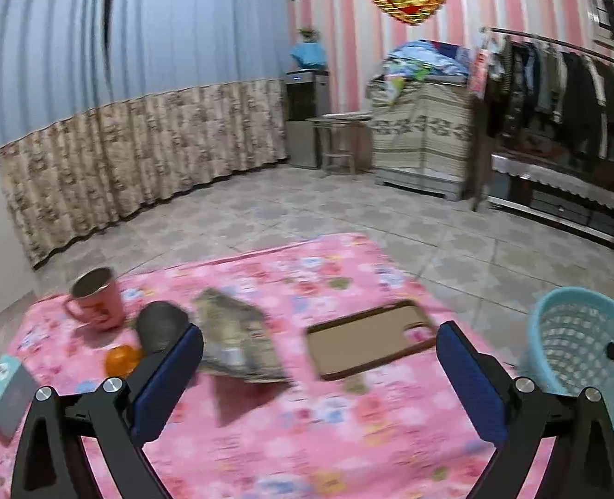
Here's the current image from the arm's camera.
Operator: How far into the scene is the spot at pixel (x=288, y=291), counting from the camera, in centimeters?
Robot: The depth is 38.9 cm.
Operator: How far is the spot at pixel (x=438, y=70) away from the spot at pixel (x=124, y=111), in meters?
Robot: Looks like 2.309 m.
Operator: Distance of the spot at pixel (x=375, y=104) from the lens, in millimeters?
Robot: The spot at pixel (x=375, y=104) sits about 1944 mm away.
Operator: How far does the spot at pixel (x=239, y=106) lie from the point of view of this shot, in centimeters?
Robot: Somewhere near 244.5 cm.
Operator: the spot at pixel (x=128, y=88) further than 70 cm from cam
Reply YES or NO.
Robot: YES
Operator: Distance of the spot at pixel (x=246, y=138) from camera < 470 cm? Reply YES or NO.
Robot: YES
